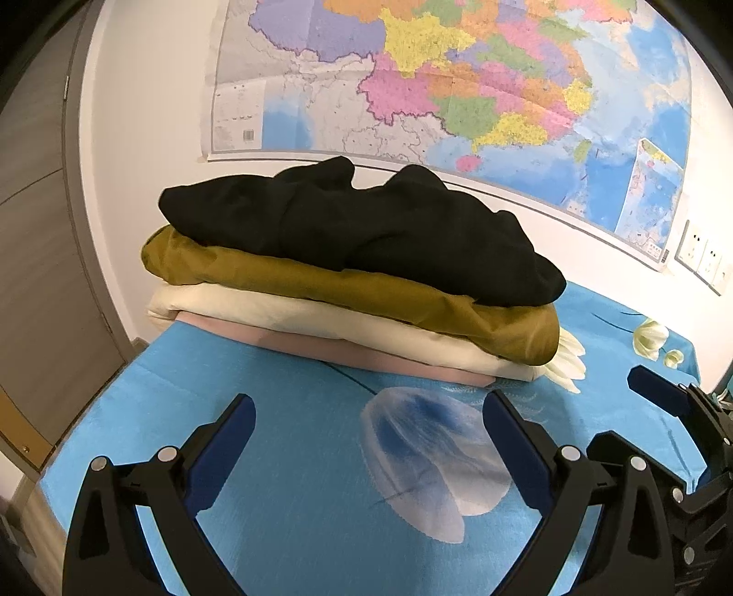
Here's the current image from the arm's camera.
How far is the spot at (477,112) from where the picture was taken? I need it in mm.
313 mm
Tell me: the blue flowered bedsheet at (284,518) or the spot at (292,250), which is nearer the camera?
the blue flowered bedsheet at (284,518)
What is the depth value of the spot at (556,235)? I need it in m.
0.369 m
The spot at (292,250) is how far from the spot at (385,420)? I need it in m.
0.157 m
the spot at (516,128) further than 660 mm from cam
nope
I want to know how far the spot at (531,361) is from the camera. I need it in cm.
22.9 cm
